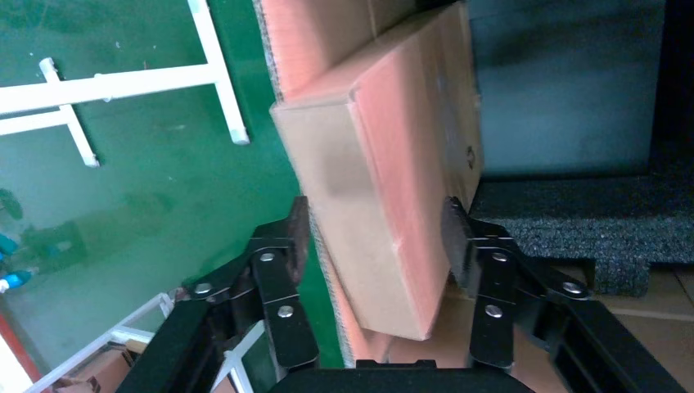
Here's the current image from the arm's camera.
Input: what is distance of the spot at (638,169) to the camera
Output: 35.1 cm
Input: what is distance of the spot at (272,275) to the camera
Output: 11.0 cm
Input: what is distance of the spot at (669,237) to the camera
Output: 28.0 cm
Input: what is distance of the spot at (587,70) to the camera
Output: 33.2 cm
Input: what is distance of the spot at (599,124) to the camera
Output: 34.8 cm
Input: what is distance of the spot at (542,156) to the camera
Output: 38.2 cm
